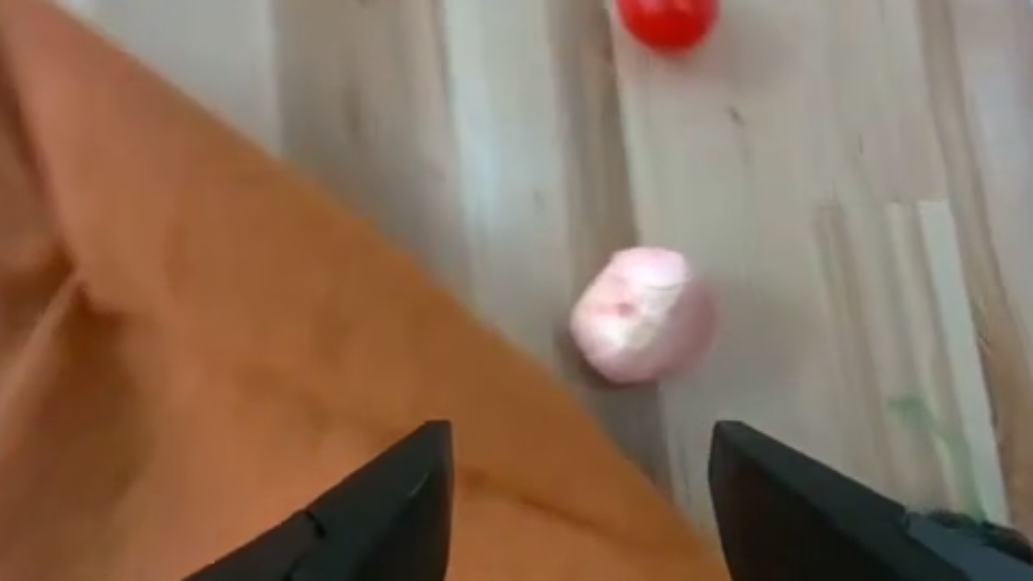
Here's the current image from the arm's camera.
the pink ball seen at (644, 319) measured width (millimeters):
31
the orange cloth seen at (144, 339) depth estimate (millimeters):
158
